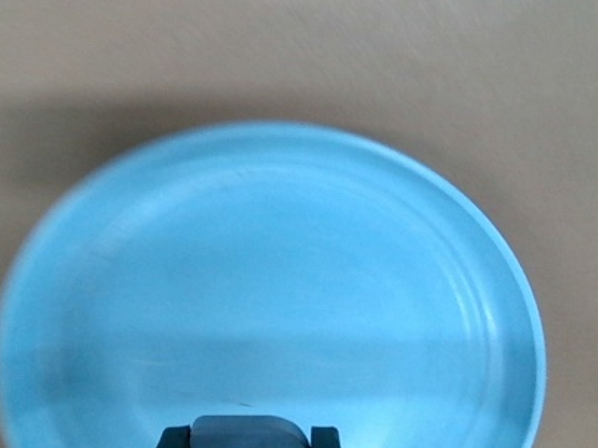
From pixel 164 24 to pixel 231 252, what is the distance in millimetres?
81

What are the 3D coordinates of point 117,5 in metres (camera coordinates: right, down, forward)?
(-0.060, -0.072, 0.191)

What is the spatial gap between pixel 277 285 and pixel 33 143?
0.332 ft

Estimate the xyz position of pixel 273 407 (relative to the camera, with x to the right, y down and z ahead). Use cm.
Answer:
(-1.0, 7.4, 22.5)

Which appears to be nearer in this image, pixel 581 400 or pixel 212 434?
pixel 212 434

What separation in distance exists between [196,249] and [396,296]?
0.077 metres

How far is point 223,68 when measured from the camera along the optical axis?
0.645ft

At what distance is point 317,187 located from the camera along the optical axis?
0.653 feet

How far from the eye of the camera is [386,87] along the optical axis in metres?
0.199

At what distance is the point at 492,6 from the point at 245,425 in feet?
0.506

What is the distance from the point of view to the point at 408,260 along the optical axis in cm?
20.9

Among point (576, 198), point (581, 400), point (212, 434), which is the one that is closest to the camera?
point (212, 434)

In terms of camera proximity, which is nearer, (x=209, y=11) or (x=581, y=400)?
(x=209, y=11)

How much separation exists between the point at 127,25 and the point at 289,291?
0.356 ft

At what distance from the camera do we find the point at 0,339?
0.196 metres

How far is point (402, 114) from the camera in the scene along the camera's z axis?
201 millimetres

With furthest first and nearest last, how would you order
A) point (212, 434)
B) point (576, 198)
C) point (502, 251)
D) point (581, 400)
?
point (581, 400) → point (576, 198) → point (502, 251) → point (212, 434)

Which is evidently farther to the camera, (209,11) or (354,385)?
(354,385)

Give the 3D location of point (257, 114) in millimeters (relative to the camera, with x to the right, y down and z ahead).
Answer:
(-15, -38, 201)

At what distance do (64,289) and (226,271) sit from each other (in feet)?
0.193

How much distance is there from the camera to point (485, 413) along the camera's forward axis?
21.8cm

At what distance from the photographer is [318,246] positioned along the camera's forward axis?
0.209 metres

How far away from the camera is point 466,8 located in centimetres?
19.3
